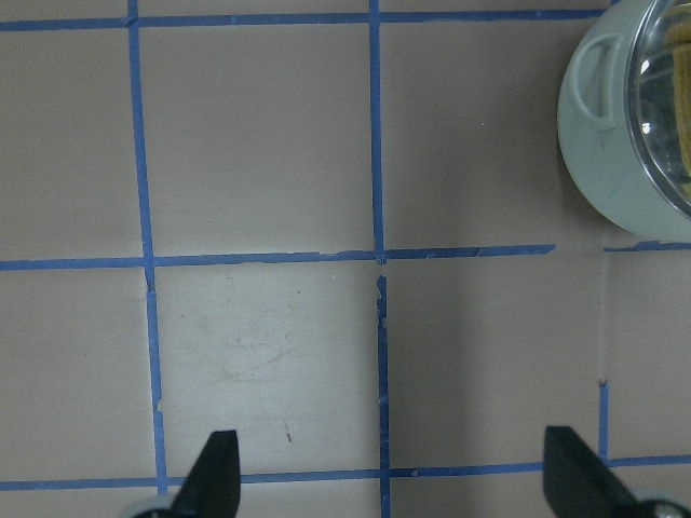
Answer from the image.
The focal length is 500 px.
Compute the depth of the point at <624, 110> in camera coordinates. 0.382 m
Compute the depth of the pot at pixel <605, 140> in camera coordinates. 0.420 m
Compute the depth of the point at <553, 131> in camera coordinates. 0.514 m
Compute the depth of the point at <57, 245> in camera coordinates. 0.512 m
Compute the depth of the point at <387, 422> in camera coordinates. 0.538 m
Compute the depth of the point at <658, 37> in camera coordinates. 0.375 m
